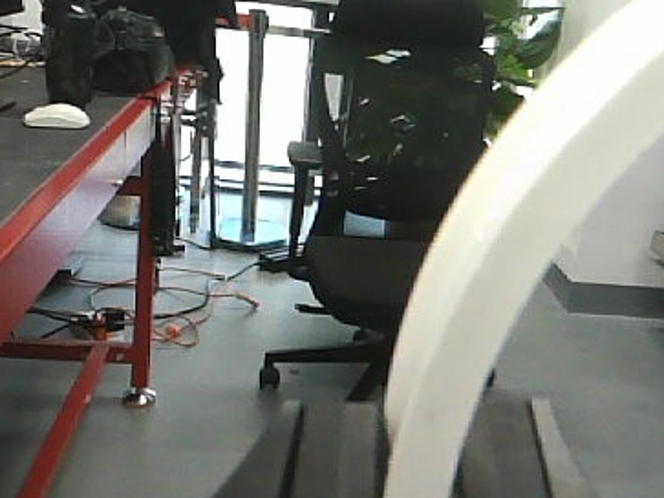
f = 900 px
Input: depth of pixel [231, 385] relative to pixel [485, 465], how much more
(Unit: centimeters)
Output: 246 cm
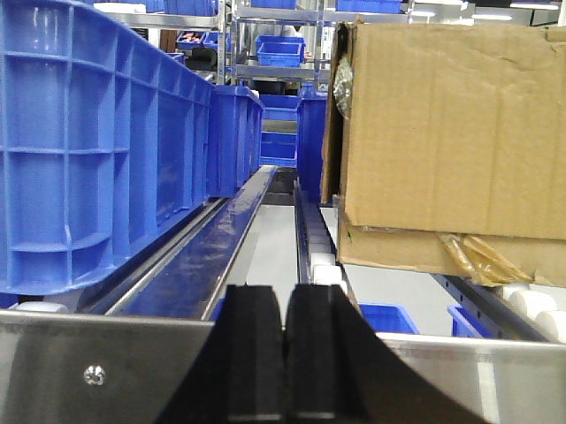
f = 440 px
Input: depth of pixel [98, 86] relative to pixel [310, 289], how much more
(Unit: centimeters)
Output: 16 cm
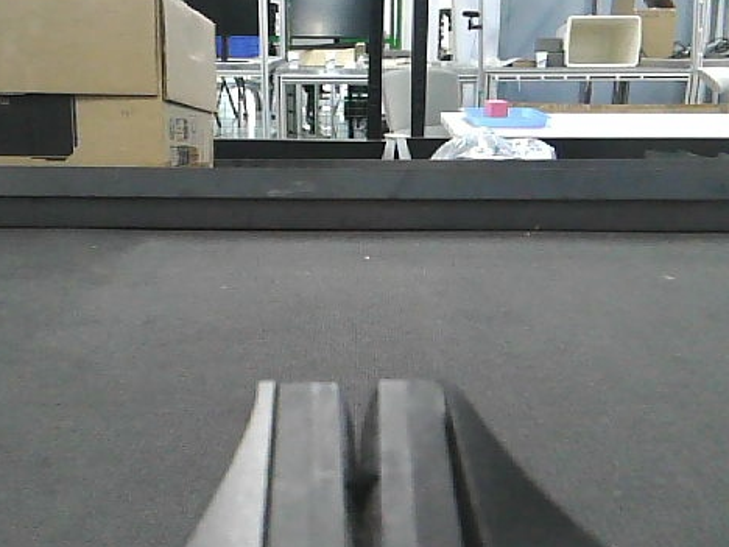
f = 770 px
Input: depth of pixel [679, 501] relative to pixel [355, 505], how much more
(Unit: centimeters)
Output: 35 cm
